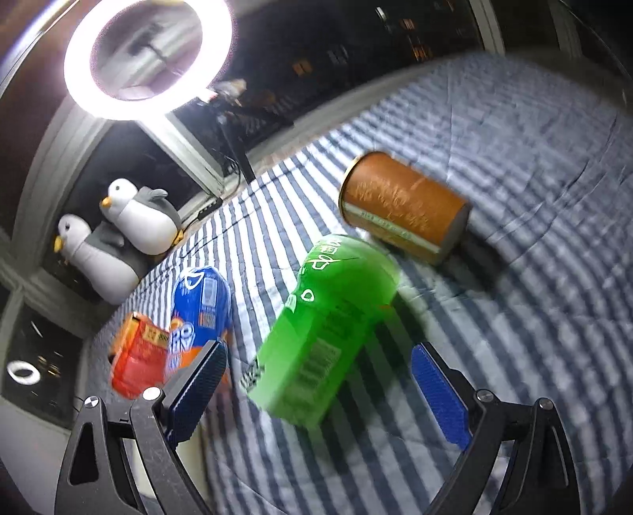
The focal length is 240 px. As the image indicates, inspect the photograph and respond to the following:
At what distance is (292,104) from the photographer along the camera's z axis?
44.0 cm

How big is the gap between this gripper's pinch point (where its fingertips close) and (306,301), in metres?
0.026

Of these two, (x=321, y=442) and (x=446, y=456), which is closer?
(x=446, y=456)

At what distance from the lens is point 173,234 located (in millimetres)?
465

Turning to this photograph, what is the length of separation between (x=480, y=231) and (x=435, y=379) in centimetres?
14.4

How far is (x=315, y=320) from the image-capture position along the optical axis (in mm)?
137

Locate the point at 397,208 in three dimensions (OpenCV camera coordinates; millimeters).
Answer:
(54, -44, 154)

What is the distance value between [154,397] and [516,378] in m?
0.192

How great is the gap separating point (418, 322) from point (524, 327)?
0.081 m

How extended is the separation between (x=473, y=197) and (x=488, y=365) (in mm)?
146

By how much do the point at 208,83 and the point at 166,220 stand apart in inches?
11.53

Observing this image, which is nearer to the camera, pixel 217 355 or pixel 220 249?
pixel 217 355

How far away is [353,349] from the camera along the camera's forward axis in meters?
0.144

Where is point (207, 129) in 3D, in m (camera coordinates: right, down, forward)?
(-0.228, -0.300, 0.404)

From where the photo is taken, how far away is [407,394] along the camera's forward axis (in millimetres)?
142

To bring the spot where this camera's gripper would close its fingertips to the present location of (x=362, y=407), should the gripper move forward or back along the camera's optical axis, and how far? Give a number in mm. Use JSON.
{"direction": "forward", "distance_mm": 22}

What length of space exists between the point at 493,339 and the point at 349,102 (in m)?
0.513

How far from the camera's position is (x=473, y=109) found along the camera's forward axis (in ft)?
0.762

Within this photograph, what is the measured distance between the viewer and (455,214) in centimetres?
13.3

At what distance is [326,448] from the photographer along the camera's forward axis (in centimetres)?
14.4

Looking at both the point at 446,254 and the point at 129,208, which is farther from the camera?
the point at 129,208

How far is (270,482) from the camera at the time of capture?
143 mm

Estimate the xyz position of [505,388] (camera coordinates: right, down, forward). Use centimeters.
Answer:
(12.0, 7.2, 10.9)

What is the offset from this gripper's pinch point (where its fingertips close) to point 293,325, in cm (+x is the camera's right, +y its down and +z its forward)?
(-1.5, -0.7, 1.2)

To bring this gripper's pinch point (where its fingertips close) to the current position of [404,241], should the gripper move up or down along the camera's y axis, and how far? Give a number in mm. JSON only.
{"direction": "up", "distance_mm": 60}

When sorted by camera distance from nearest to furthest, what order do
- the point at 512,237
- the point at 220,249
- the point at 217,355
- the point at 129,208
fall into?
the point at 217,355 < the point at 512,237 < the point at 220,249 < the point at 129,208

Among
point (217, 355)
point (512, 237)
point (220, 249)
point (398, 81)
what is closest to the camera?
point (217, 355)
